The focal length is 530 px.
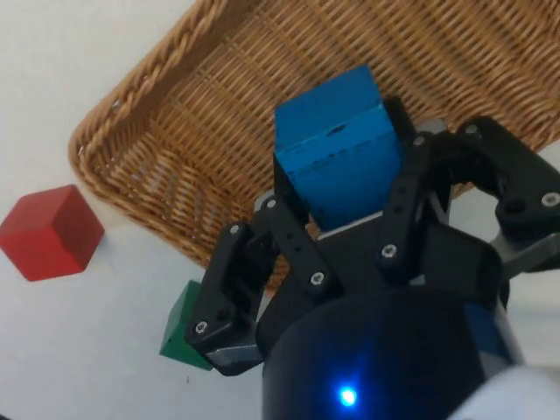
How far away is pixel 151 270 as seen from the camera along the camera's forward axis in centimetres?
47.1

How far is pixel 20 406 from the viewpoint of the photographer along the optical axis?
0.622 metres

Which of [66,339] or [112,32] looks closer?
[112,32]

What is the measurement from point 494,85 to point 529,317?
0.787ft

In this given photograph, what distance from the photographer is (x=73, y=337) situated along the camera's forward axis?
0.535 m

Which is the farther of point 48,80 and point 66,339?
point 66,339

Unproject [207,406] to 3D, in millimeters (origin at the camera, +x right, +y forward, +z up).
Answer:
(-83, 601, -210)

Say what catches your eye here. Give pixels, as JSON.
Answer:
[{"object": "blue cube", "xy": [338, 150]}]

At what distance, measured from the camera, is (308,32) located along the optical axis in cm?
32.1

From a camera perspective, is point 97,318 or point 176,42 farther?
point 97,318

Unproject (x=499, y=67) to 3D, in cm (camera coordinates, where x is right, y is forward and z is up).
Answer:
(13.3, 32.9, 9.3)

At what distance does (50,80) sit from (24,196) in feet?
0.352

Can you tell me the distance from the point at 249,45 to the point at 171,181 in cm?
10.7

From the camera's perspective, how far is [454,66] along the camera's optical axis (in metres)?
0.330

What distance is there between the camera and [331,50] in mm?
326

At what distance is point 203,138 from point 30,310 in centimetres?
27.6

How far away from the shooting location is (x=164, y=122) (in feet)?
1.178

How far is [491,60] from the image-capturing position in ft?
1.073
